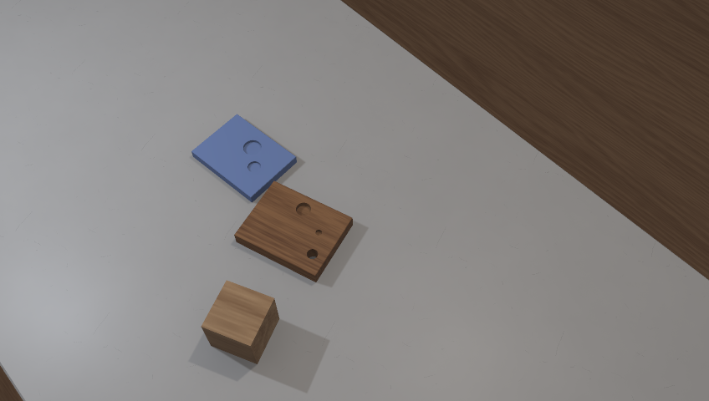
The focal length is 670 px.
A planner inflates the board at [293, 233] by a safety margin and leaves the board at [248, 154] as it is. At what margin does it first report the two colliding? Approximately 0.007m
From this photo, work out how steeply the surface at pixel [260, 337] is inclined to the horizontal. Approximately 90 degrees
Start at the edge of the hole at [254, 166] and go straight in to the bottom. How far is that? Approximately 0.003m
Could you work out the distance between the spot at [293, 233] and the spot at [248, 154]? Approximately 0.128m
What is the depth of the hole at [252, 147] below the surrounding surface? Approximately 0.004m
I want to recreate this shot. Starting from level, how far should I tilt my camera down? Approximately 58 degrees
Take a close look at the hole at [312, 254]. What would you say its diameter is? Approximately 0.012m
